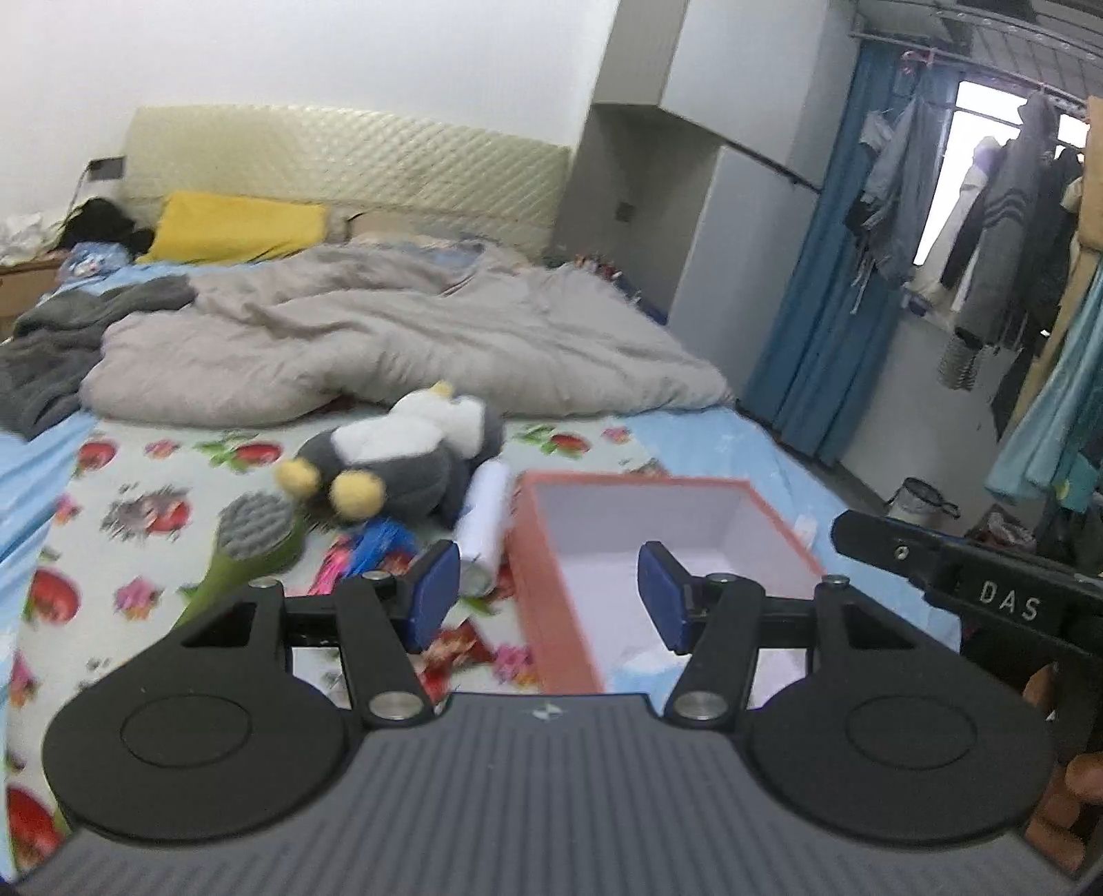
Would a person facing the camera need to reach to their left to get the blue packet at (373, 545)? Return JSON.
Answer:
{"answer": "no"}
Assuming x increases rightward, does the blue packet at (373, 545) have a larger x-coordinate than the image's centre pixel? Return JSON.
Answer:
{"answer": "no"}
